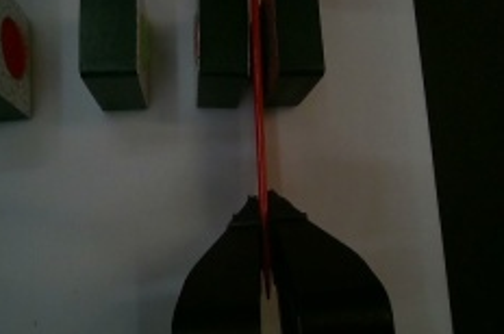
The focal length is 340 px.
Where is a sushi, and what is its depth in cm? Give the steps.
Location: (114, 37)
Edge pixels: (79, 34), (137, 34)
Size in the image = 137 - 79 = 58 px
Real size ≈ 2.0 cm
Distance = focal length · real size / size in the image = 340 · 2.0 / 58 = 11.7 cm
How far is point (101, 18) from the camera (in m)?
0.118
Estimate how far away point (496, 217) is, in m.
0.173
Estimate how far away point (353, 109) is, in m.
0.167
